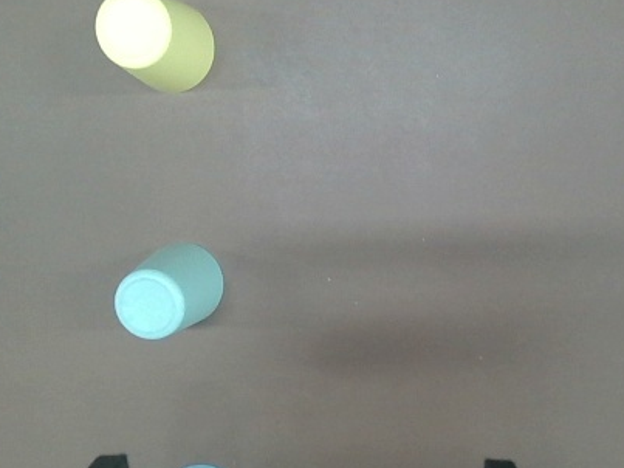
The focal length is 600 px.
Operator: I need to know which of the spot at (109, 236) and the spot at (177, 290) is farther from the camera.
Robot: The spot at (109, 236)
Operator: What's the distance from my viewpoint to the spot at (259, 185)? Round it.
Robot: 21 in
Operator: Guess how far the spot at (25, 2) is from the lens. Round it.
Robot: 21 in
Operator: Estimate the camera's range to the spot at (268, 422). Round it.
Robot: 22 in
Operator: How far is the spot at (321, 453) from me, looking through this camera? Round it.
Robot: 22 in
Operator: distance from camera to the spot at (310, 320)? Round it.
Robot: 22 in
